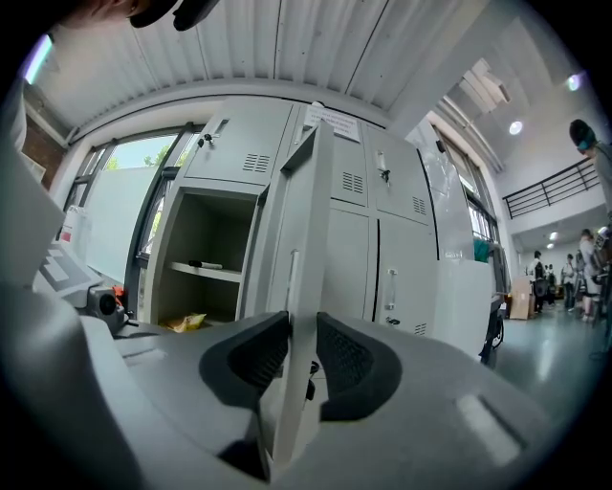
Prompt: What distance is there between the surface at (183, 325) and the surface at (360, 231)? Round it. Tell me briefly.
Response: Straight line: 58 cm.

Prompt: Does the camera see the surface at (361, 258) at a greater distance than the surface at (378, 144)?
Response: No

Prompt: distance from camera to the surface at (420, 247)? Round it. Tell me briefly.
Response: Estimated at 41 cm.

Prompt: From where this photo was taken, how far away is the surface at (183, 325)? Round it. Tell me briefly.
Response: That's 32 cm.

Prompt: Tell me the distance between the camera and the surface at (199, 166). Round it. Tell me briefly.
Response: I'd estimate 34 cm.

